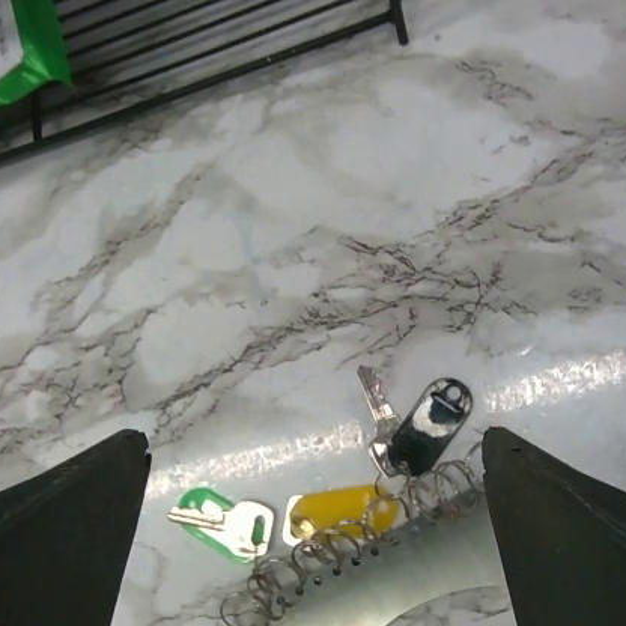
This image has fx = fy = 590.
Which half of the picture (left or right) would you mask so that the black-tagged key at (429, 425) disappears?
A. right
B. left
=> A
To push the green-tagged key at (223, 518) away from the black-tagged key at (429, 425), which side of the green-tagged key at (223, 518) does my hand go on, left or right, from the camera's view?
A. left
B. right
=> B
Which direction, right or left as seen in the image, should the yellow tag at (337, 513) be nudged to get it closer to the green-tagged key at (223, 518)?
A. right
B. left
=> B
